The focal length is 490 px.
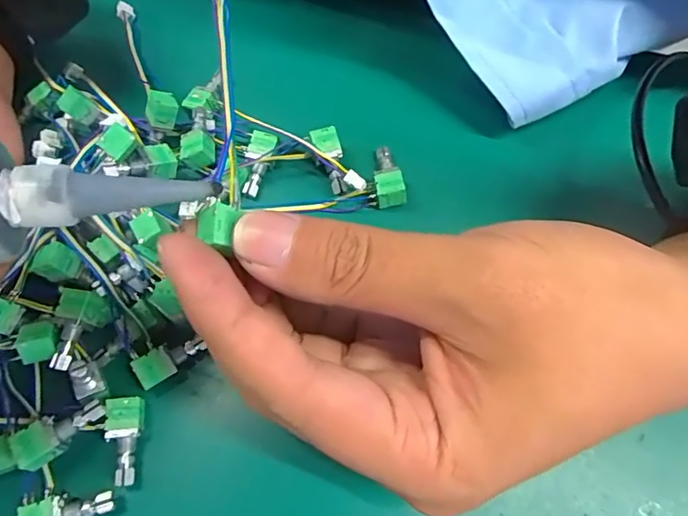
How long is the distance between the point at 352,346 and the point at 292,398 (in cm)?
4.7

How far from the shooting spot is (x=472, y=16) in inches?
7.96

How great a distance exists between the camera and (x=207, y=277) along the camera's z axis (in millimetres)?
115

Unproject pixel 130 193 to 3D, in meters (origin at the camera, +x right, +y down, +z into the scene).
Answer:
(-0.053, -0.016, 0.119)

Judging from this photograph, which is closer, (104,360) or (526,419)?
(526,419)

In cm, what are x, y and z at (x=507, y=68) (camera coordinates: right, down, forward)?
(6.7, -7.8, 20.4)

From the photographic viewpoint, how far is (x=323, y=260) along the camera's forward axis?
12.2cm

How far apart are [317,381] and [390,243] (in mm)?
38

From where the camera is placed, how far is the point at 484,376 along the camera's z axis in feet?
0.39

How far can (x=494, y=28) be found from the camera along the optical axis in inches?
8.03

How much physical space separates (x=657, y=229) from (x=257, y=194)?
15.9 cm

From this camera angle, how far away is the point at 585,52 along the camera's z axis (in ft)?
0.66

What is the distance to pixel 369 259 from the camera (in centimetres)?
12.1

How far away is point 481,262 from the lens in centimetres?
11.6

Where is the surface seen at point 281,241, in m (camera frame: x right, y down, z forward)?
(-0.016, -0.004, 0.123)

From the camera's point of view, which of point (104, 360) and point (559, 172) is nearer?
point (104, 360)

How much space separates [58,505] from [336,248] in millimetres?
127

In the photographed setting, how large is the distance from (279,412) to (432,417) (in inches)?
1.46

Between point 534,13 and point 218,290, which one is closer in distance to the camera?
point 218,290

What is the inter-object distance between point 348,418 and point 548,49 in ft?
0.57

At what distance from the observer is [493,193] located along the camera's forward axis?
218 millimetres

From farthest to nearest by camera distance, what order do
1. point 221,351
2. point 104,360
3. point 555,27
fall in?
point 555,27
point 104,360
point 221,351

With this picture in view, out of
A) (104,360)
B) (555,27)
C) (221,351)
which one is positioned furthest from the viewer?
(555,27)
